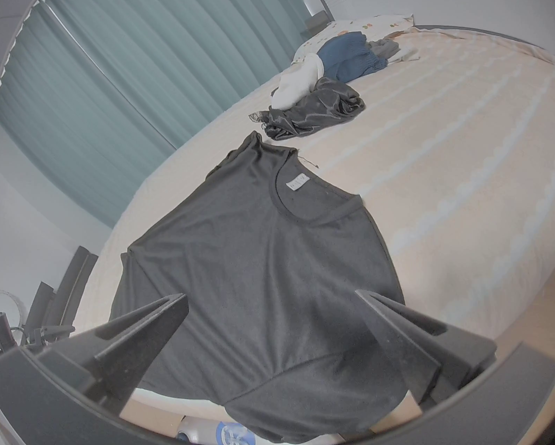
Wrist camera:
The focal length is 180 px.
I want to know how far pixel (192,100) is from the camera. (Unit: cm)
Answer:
124.0
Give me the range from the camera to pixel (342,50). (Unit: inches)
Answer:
12.6
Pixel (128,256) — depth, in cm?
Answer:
46.6
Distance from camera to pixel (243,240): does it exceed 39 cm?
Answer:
No.
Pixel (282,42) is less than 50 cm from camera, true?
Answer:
No.
